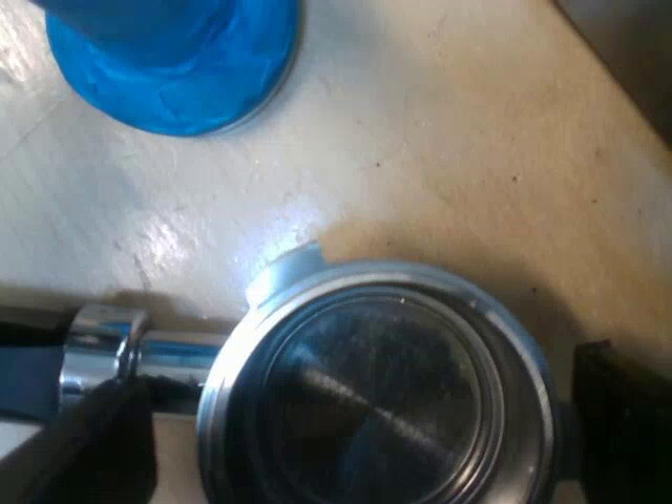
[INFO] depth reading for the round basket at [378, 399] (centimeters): 12.6
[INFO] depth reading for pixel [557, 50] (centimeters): 13.6
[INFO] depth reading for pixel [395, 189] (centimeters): 14.1
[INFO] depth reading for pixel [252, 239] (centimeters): 14.3
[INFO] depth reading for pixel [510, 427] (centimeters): 11.6
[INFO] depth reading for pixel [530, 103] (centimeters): 13.8
